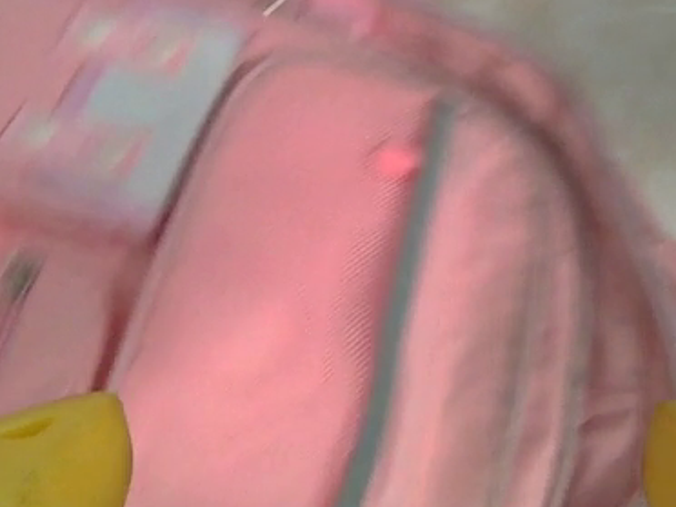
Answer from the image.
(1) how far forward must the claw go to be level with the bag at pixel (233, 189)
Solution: 19.6 centimetres more.
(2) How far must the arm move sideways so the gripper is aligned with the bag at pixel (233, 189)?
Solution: 6.4 centimetres left to line up with the bag at pixel (233, 189).
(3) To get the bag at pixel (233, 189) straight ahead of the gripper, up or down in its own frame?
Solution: In the gripper's frame, pointing straight at the bag at pixel (233, 189) requires the gripper to move down.
